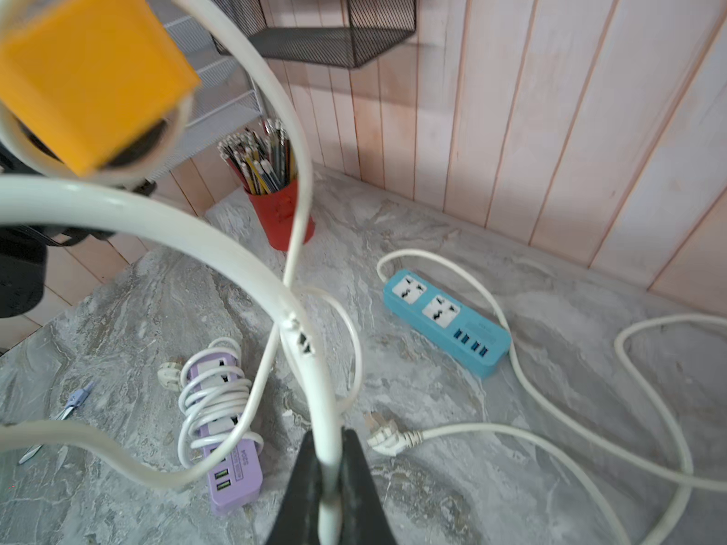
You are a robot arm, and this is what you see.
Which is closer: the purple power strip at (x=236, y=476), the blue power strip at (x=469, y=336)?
The purple power strip.
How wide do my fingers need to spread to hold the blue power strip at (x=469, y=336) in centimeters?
5.6 cm.
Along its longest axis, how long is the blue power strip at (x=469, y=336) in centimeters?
15.9 cm.
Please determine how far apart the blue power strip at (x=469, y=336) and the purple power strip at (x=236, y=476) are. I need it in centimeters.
28.3 cm.
